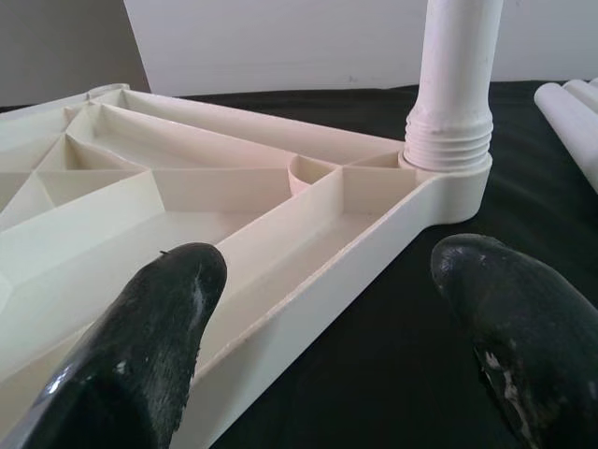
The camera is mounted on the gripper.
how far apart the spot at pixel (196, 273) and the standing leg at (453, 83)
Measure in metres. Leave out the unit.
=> 0.167
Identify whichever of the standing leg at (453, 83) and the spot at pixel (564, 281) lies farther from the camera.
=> standing leg at (453, 83)
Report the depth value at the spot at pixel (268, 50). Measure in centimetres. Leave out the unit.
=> 52.3
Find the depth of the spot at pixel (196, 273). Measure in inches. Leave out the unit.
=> 3.1
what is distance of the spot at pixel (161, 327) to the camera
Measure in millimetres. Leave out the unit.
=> 64
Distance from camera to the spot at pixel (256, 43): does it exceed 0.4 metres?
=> yes
